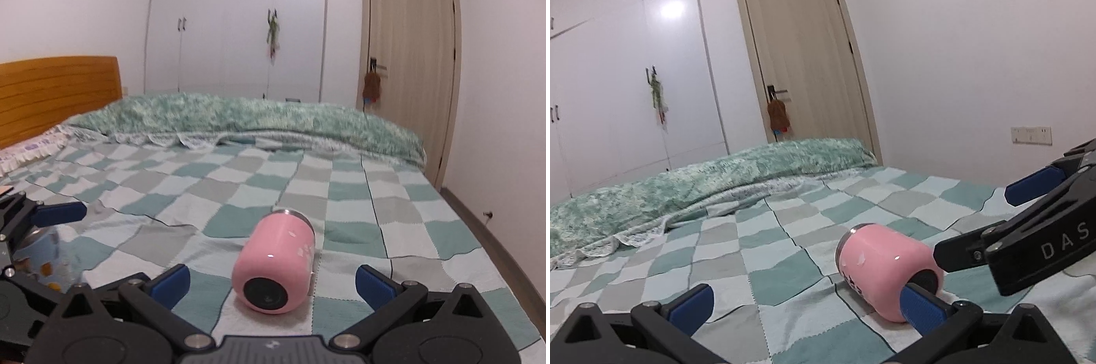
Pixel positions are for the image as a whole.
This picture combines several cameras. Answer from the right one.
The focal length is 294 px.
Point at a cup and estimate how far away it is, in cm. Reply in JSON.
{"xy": [882, 266], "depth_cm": 26.6}
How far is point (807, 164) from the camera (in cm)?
101.6
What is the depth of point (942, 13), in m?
1.349
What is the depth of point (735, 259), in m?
0.530
